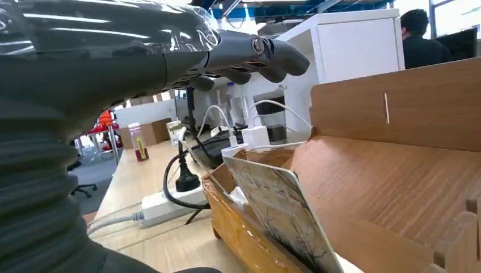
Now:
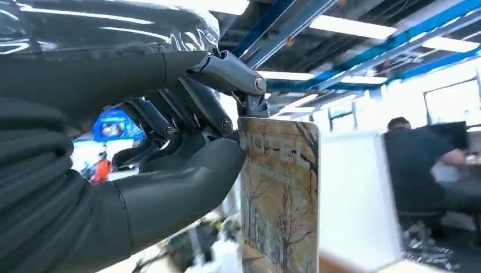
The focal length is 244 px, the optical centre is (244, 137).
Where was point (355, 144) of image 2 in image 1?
[375, 25]
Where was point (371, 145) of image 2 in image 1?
[391, 26]
